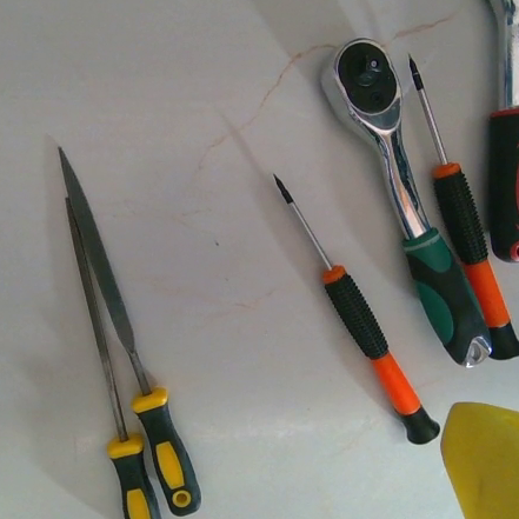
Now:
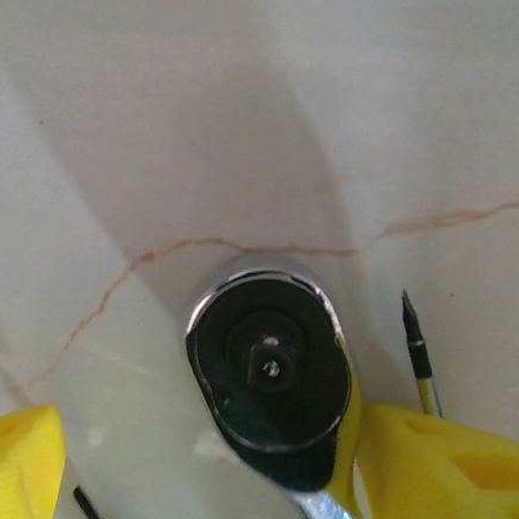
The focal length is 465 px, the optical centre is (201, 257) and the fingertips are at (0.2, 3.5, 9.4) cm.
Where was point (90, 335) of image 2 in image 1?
[273, 98]
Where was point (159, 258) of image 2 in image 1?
[304, 55]
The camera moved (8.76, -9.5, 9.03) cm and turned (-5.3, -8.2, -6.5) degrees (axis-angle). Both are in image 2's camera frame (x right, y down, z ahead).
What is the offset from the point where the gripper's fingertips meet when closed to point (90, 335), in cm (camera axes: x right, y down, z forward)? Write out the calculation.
In image 1: (273, 98)
Lens distortion: small
Corrected for the turn = (273, 98) rotated by (5.3, 8.2, 6.5) degrees = (369, 55)
Shift in y = 55 - 335 = -280 px
Pixels from centre = 55 - 257 = -202 px
Depth = (focal length · move down - pixels from centre · move ahead) / shift = (465 · (-9.5) - (-202) · 9.03) / (-280) = (-4417.5 - (-1824.06)) / (-280) = -2593.44 / (-280) = 9.3 cm
Right of the camera = (x - centre x) · depth / focal length = (90 - 201) · 9.3 / 465 = -2.2 cm
Down from the camera = (y - centre y) · depth / focal length = (335 - 257) · 9.3 / 465 = 1.6 cm
Offset = (right, down, depth) - fingertips = (-2.2, 1.6, 9.3) - (0.2, 3.5, 9.4) = (-2.4, -1.9, -0.1) cm
Between the fingers? maybe
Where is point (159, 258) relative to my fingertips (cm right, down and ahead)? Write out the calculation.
In image 1: (304, 55)
Lens distortion: small
Corrected for the turn = (304, 55) rotated by (5.3, 8.2, 6.5) degrees = (411, 9)
Shift in x = 411 - 159 = 252 px
Pixels from centre = 411 - 201 = 210 px
Depth = (focal length · move right - pixels from centre · move ahead) / shift = (465 · 8.76 - 210 · 9.03) / 252 = (4073.4 - 1896.3) / 252 = 2177.1 / 252 = 8.6 cm
Right of the camera = (x - centre x) · depth / focal length = (159 - 201) · 8.6 / 465 = -0.8 cm
Down from the camera = (y - centre y) · depth / focal length = (258 - 257) · 8.6 / 465 = 0.0 cm
Offset = (right, down, depth) - fingertips = (-0.8, 0.0, 8.6) - (0.2, 3.5, 9.4) = (-1.0, -3.5, -0.8) cm
Between the fingers? no
